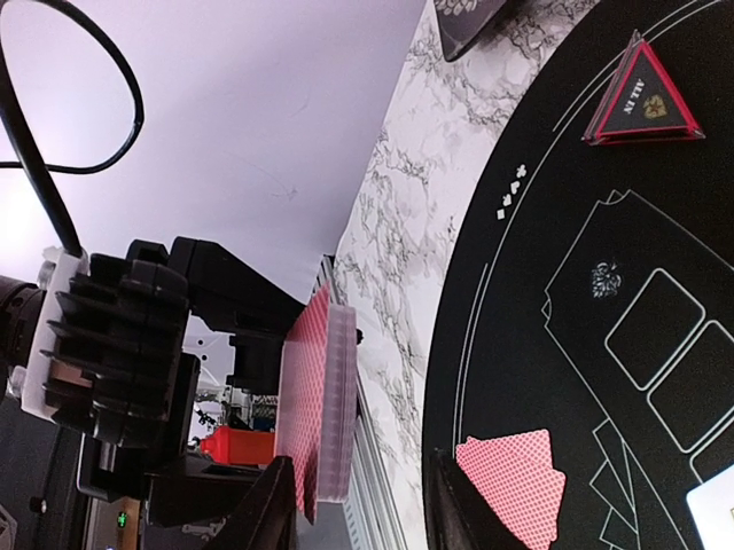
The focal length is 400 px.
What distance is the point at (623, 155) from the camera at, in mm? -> Around 161 millimetres.
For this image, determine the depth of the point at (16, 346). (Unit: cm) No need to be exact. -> About 11 centimetres.
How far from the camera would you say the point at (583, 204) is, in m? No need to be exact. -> 0.18 metres from the camera.
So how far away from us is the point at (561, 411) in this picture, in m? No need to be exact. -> About 0.18 metres.
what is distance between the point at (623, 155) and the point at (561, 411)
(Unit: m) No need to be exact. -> That's roughly 0.13 metres.
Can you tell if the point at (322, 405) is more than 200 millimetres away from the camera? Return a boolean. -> false
